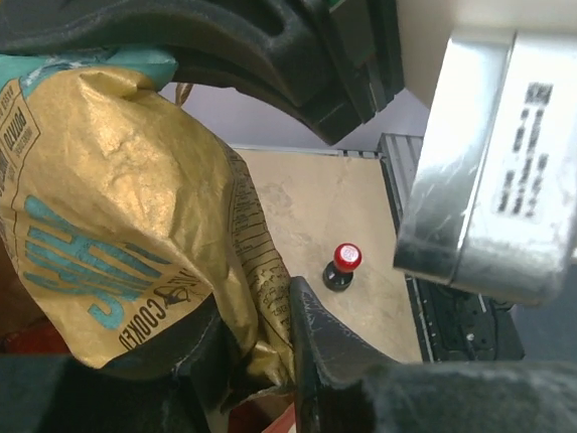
Q: I'd like the distance from the camera to the surface at [138, 100]. A rough figure will do. Don't use digits.
A: One hundred eight millimetres
Q: how far away is the surface at [69, 231] from the camera in this shot
A rough figure will do. Don't use digits.
A: One hundred fourteen millimetres
Q: depth check: the surface at [341, 189] beyond the surface at [554, 47]?
A: Yes
Q: distance camera the surface at [409, 77]
A rough figure will do. Don't use digits.
A: One hundred millimetres
